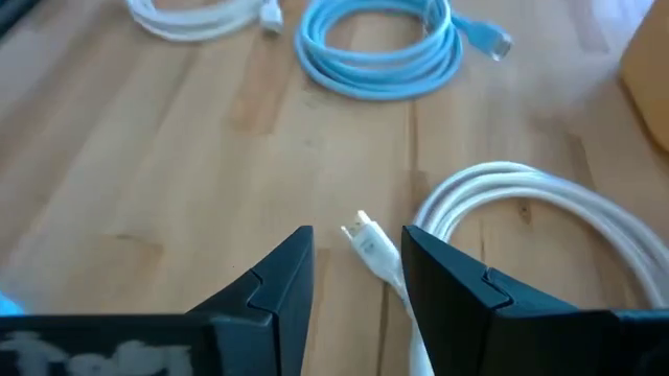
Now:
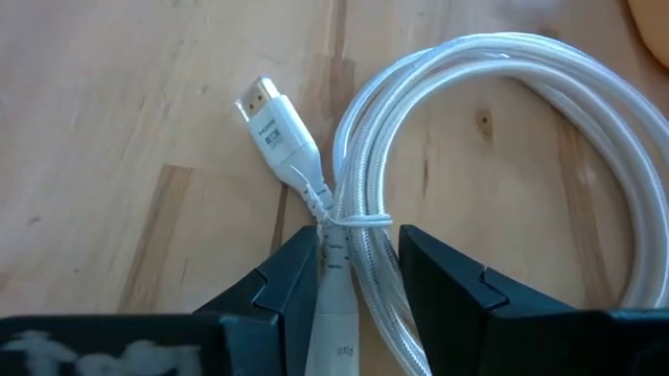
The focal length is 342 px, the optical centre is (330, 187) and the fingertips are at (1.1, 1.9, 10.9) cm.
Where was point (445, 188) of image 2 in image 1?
[498, 261]
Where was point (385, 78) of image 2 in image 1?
[449, 186]
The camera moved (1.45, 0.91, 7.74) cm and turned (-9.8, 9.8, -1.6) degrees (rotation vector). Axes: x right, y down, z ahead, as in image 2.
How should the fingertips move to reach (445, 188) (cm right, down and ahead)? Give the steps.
In image 1: (498, 261)
Lens distortion: small
With the camera's turn undone = (498, 261) rotated by (9.8, -9.8, 1.6) degrees = (426, 202)
Shift in x = 426 - 445 = -19 px
Pixels from centre = 426 - 330 = 96 px
Depth = (focal length * move right - pixels from centre * move ahead) / shift = (342 * 1.45 - 96 * 7.74) / (-19) = (495.9 - 743.04) / (-19) = -247.14 / (-19) = 13.0 cm
Right of the camera = (x - centre x) * depth / focal length = (445 - 330) * 13.0 / 342 = 4.4 cm
Down from the camera = (y - centre y) * depth / focal length = (188 - 187) * 13.0 / 342 = 0.0 cm
From the fingertips = (right, down, depth) - fingertips = (4.4, 0.0, 13.0) - (1.1, 1.9, 10.9) = (3.3, -1.9, 2.1) cm
Is that point where the fingertips would close? no
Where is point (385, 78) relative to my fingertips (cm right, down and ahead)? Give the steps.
In image 1: (449, 186)
Lens distortion: small
With the camera's turn undone = (449, 186) rotated by (9.8, -9.8, 1.6) degrees = (388, 131)
Shift in y = 131 - 78 = 53 px
Pixels from centre = 131 - 187 = -56 px
Depth = (focal length * move down - pixels from centre * move ahead) / shift = (342 * 0.91 - (-56) * 7.74) / 53 = (311.22 - (-433.44)) / 53 = 744.66 / 53 = 14.1 cm
Right of the camera = (x - centre x) * depth / focal length = (385 - 330) * 14.1 / 342 = 2.3 cm
Down from the camera = (y - centre y) * depth / focal length = (78 - 187) * 14.1 / 342 = -4.5 cm
From the fingertips = (right, down, depth) - fingertips = (2.3, -4.5, 14.1) - (1.1, 1.9, 10.9) = (1.2, -6.4, 3.2) cm
Is that point where the fingertips would close? no
